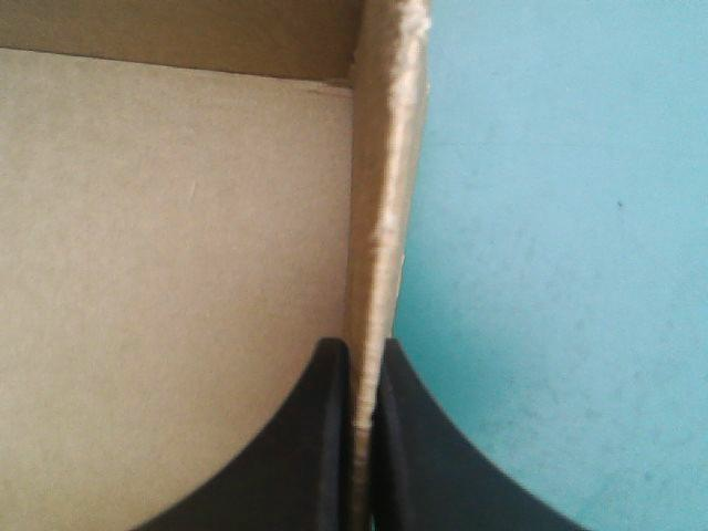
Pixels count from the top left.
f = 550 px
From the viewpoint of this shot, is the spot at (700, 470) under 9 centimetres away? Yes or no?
No
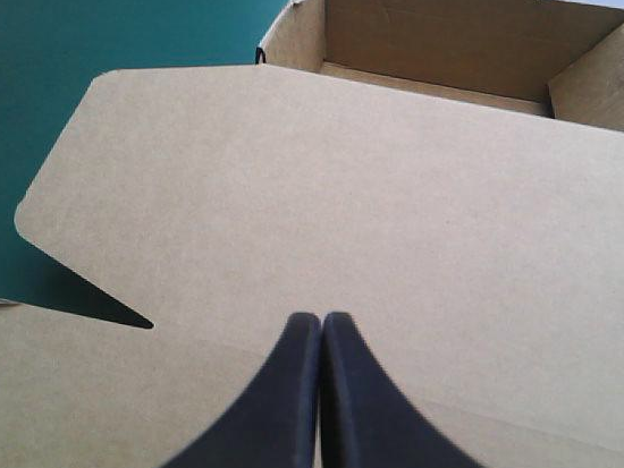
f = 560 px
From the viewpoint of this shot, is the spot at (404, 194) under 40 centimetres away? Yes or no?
Yes
